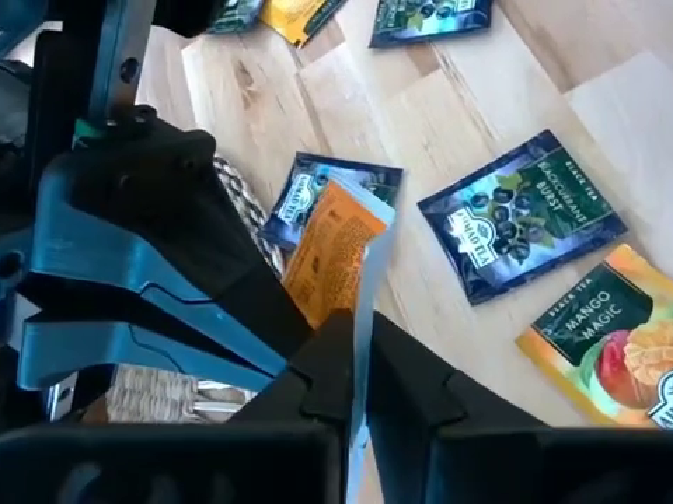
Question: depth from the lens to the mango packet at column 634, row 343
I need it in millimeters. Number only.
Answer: 185

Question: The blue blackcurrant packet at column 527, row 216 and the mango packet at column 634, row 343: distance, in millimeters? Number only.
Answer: 71

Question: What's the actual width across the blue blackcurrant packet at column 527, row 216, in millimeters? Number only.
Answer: 74

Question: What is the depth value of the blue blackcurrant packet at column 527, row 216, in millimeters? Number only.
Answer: 219

